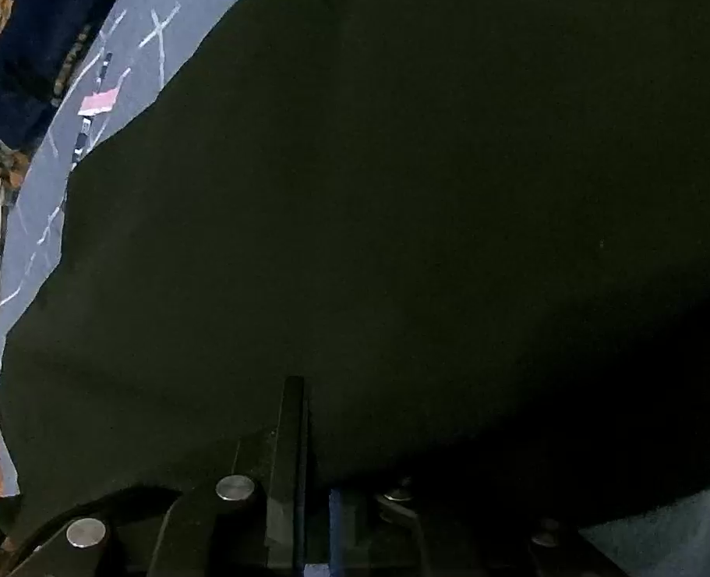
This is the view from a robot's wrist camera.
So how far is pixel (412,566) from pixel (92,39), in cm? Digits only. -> 50.5
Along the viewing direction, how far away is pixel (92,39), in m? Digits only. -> 0.381
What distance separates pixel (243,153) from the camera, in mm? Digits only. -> 161
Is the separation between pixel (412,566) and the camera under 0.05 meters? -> No.
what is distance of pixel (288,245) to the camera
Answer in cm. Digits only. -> 14.3
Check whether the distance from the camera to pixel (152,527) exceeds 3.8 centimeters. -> Yes.
